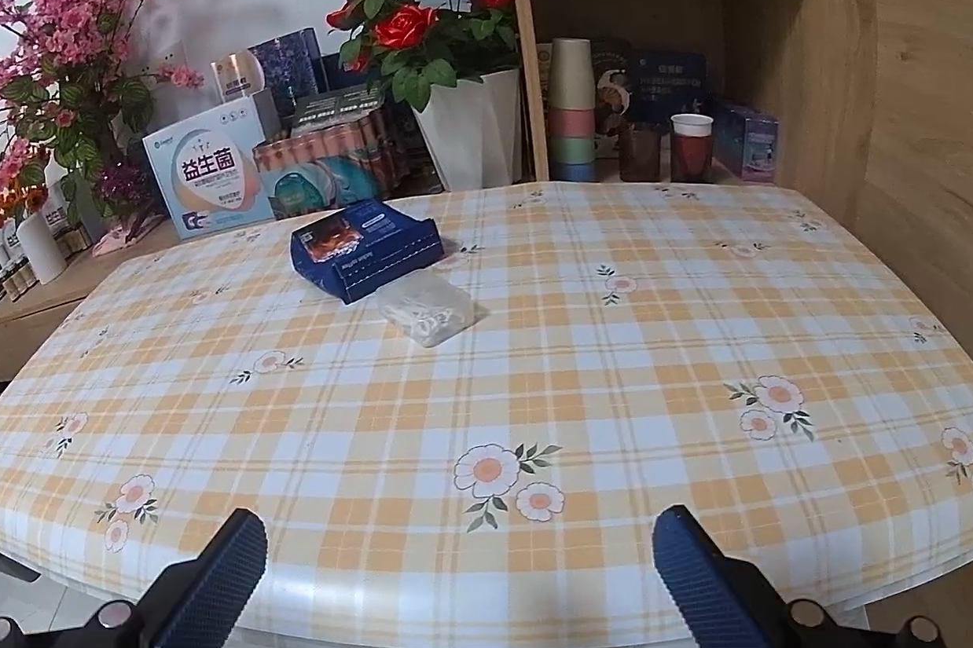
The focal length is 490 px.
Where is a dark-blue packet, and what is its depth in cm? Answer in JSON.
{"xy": [366, 249], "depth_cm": 44.7}
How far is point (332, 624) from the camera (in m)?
0.231
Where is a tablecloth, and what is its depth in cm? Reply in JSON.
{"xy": [539, 364], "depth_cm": 35.2}
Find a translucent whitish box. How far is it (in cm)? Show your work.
Pixel: (426, 313)
Edge pixels: (393, 324), (459, 289)
Span in pixels = √((459 − 393)² + (324 − 289)²) = 75 px
Physical span ≈ 6.7 cm
Depth = focal length × physical span / span in pixels = 490 × 6.7 / 75 = 43.8 cm
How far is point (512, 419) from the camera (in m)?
0.314
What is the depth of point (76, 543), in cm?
27.5
